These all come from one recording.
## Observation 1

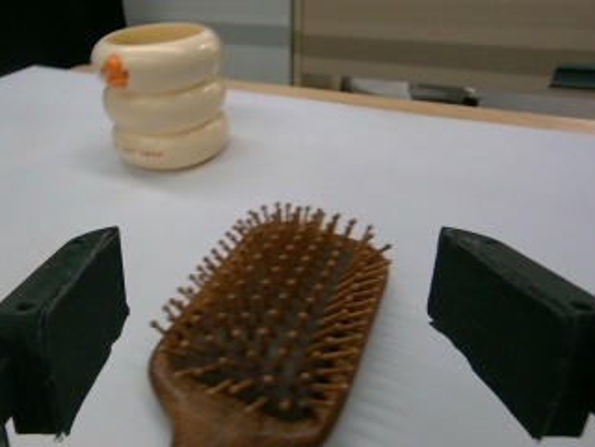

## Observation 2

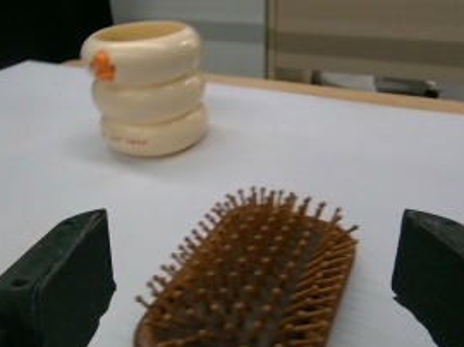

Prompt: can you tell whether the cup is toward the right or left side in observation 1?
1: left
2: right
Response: 1

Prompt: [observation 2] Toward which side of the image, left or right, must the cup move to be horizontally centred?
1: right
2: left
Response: 1

